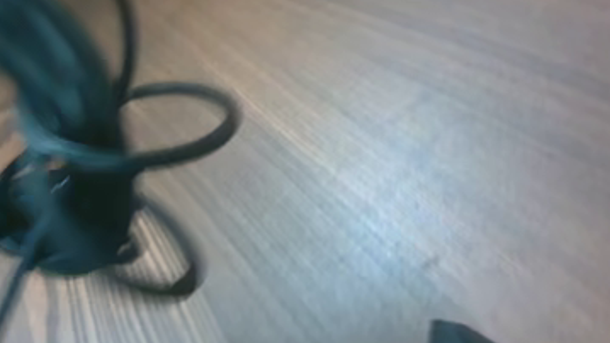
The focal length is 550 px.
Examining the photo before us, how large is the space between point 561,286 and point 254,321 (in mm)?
180

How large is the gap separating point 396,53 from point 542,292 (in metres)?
0.221

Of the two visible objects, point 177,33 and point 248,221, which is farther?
point 177,33

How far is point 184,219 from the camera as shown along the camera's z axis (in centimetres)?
44.9

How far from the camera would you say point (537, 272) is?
317 mm

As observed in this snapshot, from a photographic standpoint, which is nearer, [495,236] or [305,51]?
[495,236]

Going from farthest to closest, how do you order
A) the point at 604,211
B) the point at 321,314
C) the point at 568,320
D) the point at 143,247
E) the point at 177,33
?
the point at 177,33, the point at 143,247, the point at 321,314, the point at 604,211, the point at 568,320

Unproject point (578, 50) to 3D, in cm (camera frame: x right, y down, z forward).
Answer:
(17.6, -8.0, 38.7)

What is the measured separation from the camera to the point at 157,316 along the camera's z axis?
0.404m

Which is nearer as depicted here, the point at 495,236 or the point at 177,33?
the point at 495,236

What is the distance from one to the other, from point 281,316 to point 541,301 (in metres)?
0.149

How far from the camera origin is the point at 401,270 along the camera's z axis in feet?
1.139

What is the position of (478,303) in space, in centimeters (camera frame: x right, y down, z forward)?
(9.2, 7.1, 32.0)

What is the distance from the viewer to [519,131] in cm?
37.0

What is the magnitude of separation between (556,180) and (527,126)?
44 mm

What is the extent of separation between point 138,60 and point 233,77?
17.0cm

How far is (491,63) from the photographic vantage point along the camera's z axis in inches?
16.15

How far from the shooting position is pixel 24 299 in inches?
18.78

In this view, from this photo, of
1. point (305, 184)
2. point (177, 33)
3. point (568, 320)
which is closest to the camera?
point (568, 320)

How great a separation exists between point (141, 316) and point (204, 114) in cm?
20.1

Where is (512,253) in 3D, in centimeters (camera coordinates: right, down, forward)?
(11.2, 4.5, 32.8)

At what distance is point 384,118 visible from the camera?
0.422 meters

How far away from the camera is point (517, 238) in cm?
33.1
